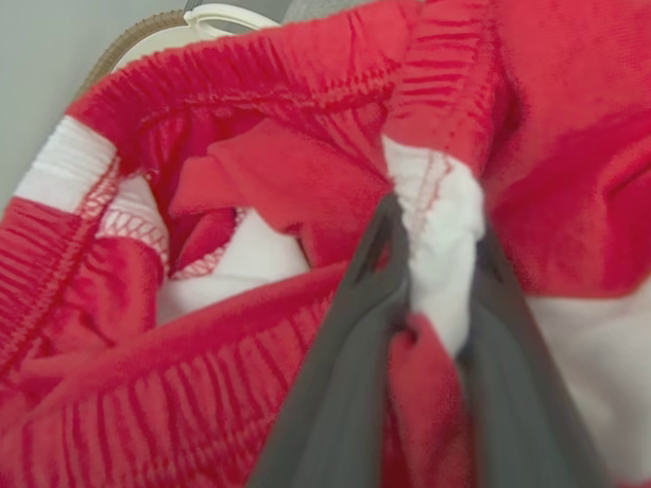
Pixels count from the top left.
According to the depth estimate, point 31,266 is 0.127 m from the camera.
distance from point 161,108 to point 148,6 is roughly 0.402 m
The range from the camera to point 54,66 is 0.430 m.
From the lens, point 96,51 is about 0.456 m away.
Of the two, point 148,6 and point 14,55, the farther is point 148,6.
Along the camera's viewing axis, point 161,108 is 0.141 m out.
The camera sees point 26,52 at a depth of 0.405 m.
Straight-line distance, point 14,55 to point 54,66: 0.034 m.
